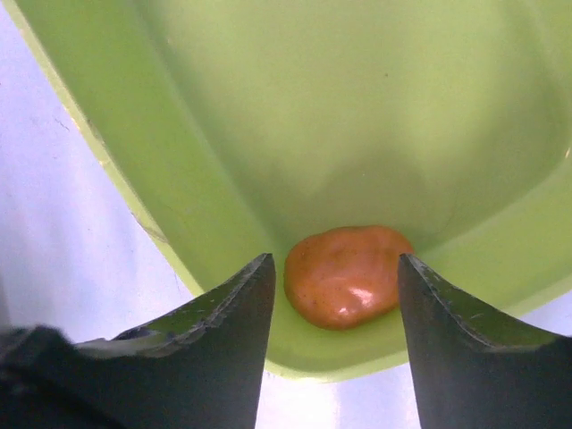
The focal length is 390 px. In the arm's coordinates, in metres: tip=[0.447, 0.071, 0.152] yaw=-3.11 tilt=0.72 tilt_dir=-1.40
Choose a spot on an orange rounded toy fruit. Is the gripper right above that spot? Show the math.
Orange rounded toy fruit: at (340, 264)
Going straight down, the gripper lands at: (359, 208)
Offset right in the picture: about -0.008 m
Offset up in the picture: about -0.026 m
Picture right, in the arm's axes = (cos(yaw), sin(yaw)) = (cos(-3.11), sin(-3.11)) = (-1.000, -0.032)
Picture up, in the arm's axes = (-sin(yaw), cos(yaw)) = (0.032, -1.000)
Move = offset right * picture right + offset up * picture up = -0.008 * (-1.000, -0.032) + (-0.026) * (0.032, -1.000) = (0.007, 0.026) m
New position = tip + move = (0.447, 0.071) + (0.007, 0.026) = (0.454, 0.097) m
Length of the move = sqrt(0.007^2 + 0.026^2) = 0.027 m
Lined up (within 0.02 m)? 0.027 >= 0.02, so no
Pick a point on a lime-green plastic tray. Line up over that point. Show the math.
Lime-green plastic tray: at (485, 124)
Going straight down, the gripper lands at: (359, 208)
Offset right in the picture: about 0.085 m
Offset up in the picture: about 0.059 m
Picture right, in the arm's axes = (cos(yaw), sin(yaw)) = (cos(-3.11), sin(-3.11)) = (-1.000, -0.032)
Picture up, in the arm's axes = (-sin(yaw), cos(yaw)) = (0.032, -1.000)
Move = offset right * picture right + offset up * picture up = 0.085 * (-1.000, -0.032) + 0.059 * (0.032, -1.000) = (-0.083, -0.062) m
New position = tip + move = (0.447, 0.071) + (-0.083, -0.062) = (0.364, 0.009) m
Length of the move = sqrt((-0.083)^2 + (-0.062)^2) = 0.104 m
Lined up already (within 0.02 m)? 0.104 >= 0.02, so no
